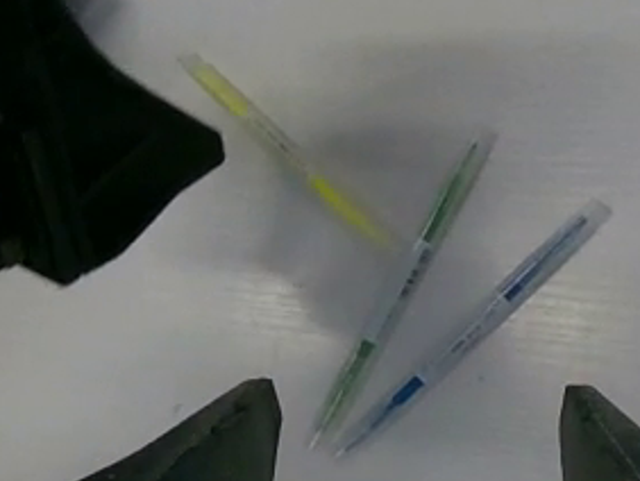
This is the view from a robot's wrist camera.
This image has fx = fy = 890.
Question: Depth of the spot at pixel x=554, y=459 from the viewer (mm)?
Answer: I'd estimate 334 mm.

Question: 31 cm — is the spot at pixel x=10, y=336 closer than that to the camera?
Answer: No

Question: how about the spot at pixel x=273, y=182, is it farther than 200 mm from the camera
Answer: Yes

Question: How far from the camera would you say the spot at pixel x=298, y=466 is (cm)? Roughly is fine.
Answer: 38 cm.

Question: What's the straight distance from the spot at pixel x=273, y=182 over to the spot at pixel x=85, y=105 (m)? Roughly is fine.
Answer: That's roughly 0.16 m.

